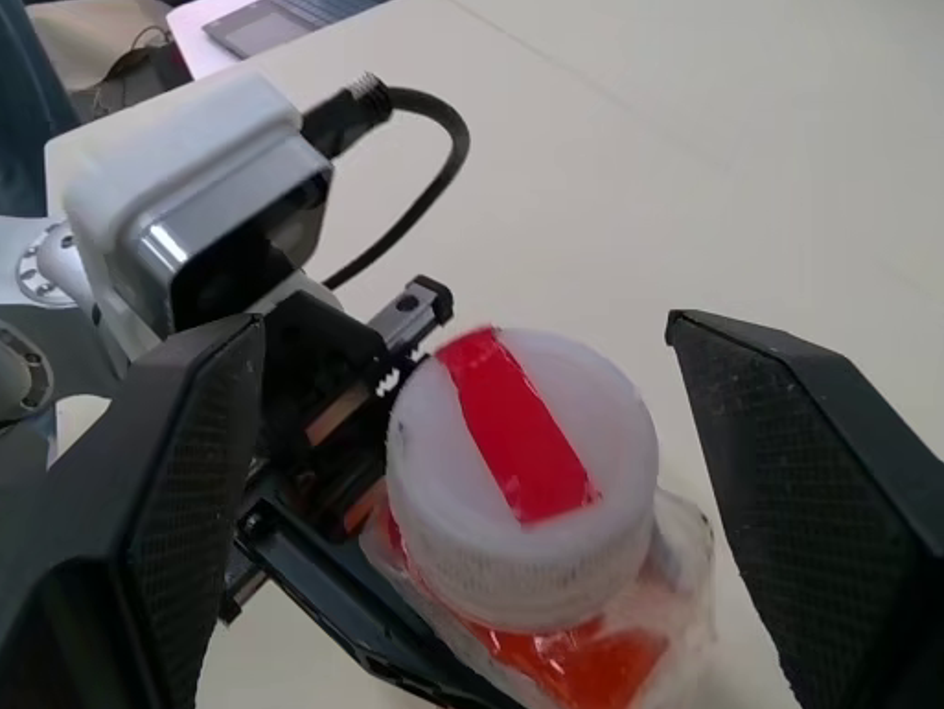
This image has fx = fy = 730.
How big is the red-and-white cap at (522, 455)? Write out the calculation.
Physical span ≈ 4.5 cm
Opposite edges: (511, 630), (531, 333)
Apparent span = √((531 - 511)² + (630 - 333)²) = 298 px
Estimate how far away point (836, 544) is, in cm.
6.6
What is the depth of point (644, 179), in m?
0.428
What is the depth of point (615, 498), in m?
0.093
